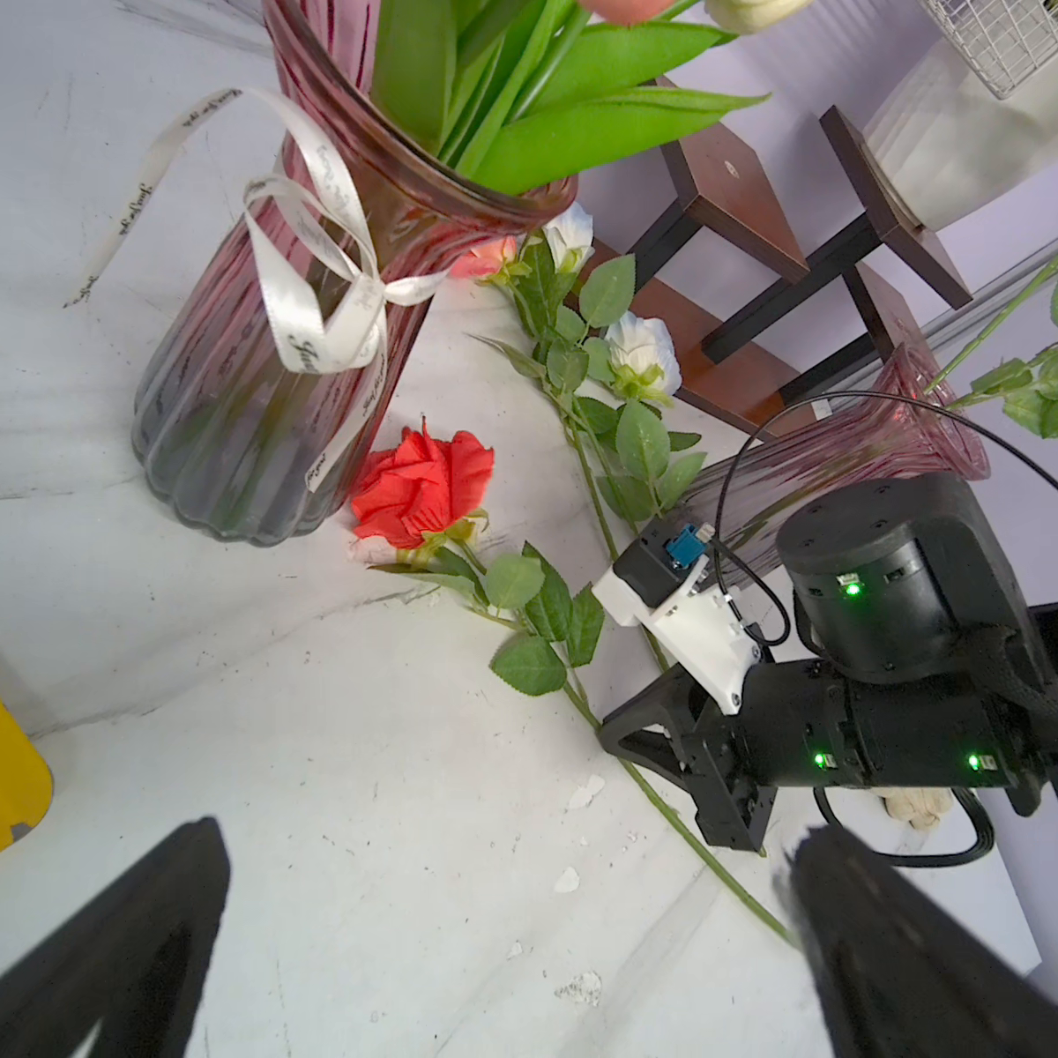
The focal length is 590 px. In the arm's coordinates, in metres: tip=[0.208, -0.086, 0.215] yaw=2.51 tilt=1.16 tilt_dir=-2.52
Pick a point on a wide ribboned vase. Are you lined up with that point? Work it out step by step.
Wide ribboned vase: pixel (235, 424)
Where the gripper would land if lowered vertically: (216, 910)
Gap right in the image ≈ -0.052 m (as if seen from straight overhead; perspective puts the point's pixel right of the landing spot)
Gap up in the image ≈ 0.148 m
Image right, in the arm's axes = (cos(yaw), sin(yaw)) = (cos(2.51), sin(2.51)) = (-0.807, 0.590)
Image up, in the arm's axes = (-sin(yaw), cos(yaw)) = (-0.590, -0.807)
Move = gap right * image right + gap up * image up = -0.052 * (-0.807, 0.590) + 0.148 * (-0.590, -0.807) = (-0.045, -0.150) m
Target = tip + move = (0.208, -0.086) + (-0.045, -0.150) = (0.163, -0.236) m
Distance to move = sqrt((-0.045)^2 + (-0.150)^2) = 0.157 m
Lined up (within 0.02 m)? 0.157 >= 0.02, so no
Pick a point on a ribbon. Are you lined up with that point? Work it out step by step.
Ribbon: pixel (353, 343)
Where the gripper would land if lowered vertically: (216, 910)
Gap right in the image ≈ -0.038 m (as if seen from straight overhead; perspective puts the point's pixel right of the landing spot)
Gap up in the image ≈ 0.109 m
Image right, in the arm's axes = (cos(yaw), sin(yaw)) = (cos(2.51), sin(2.51)) = (-0.807, 0.590)
Image up, in the arm's axes = (-sin(yaw), cos(yaw)) = (-0.590, -0.807)
Move = gap right * image right + gap up * image up = -0.038 * (-0.807, 0.590) + 0.109 * (-0.590, -0.807) = (-0.034, -0.110) m
Target = tip + move = (0.208, -0.086) + (-0.034, -0.110) = (0.174, -0.196) m
Distance to move = sqrt((-0.034)^2 + (-0.110)^2) = 0.115 m
Lined up (within 0.02 m)? 0.115 >= 0.02, so no
